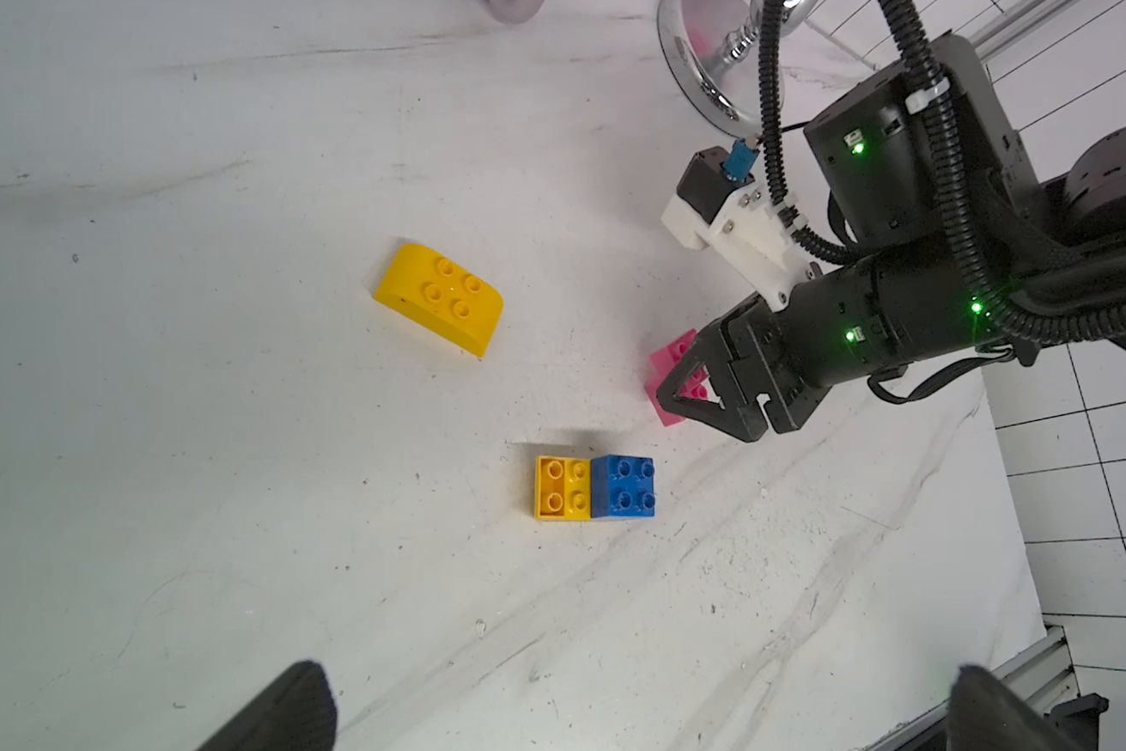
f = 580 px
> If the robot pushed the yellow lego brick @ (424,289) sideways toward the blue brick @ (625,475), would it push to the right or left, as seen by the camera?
right
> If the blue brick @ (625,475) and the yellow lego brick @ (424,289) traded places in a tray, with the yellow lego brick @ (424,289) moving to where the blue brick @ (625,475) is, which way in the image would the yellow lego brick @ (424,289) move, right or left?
right
